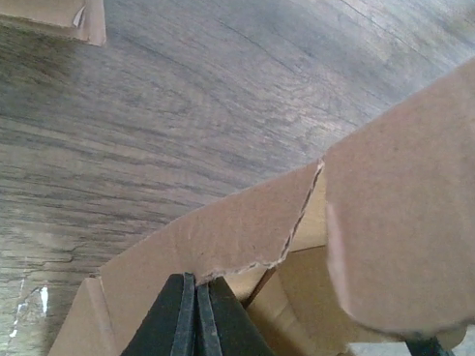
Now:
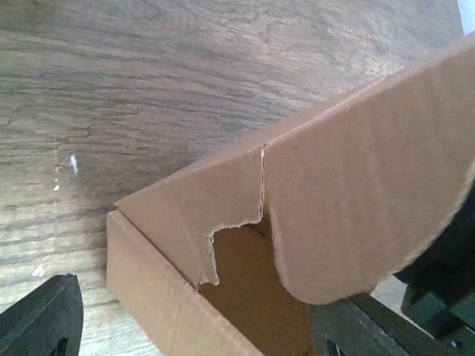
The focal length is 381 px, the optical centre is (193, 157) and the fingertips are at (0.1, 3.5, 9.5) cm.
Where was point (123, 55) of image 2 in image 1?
[136, 156]
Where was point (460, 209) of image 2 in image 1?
out of view
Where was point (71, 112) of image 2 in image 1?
[54, 228]
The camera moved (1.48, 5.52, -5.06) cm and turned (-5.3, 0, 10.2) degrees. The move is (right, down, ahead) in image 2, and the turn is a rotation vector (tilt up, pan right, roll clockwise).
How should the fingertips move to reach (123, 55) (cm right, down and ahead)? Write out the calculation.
Same point in image 1: (136, 156)
Lens distortion: small
Corrected for the turn = (136, 156) rotated by (5.3, 0, -10.2) degrees = (133, 131)
Disparity in y = 131 - 55 = 76 px
Pixels from centre = 131 - 157 = -26 px
Depth = (focal length * move down - pixels from centre * move ahead) / disparity = (381 * 5.52 - (-26) * (-5.06)) / 76 = (2103.12 - 131.56) / 76 = 1971.56 / 76 = 25.9 cm
Right of the camera = (x - centre x) * depth / focal length = (123 - 193) * 25.9 / 381 = -4.8 cm
Down from the camera = (y - centre y) * depth / focal length = (55 - 157) * 25.9 / 381 = -6.9 cm
Offset = (right, down, depth) - fingertips = (-4.8, -6.9, 25.9) - (0.1, 3.5, 9.5) = (-4.9, -10.4, 16.4) cm
Would closing now pinch that exact spot? no
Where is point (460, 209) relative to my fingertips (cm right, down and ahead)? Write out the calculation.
Same point in image 1: out of view, so can't triangulate
Depth ~ 15.4 cm
Right of the camera = (x - centre x) * depth / focal length = (460 - 193) * 15.4 / 381 = 10.8 cm
Down from the camera = (y - centre y) * depth / focal length = (209 - 157) * 15.4 / 381 = 2.1 cm
Offset = (right, down, depth) - fingertips = (10.8, 2.1, 15.4) - (0.1, 3.5, 9.5) = (10.7, -1.4, 5.9) cm
Would closing now pinch that exact spot? no
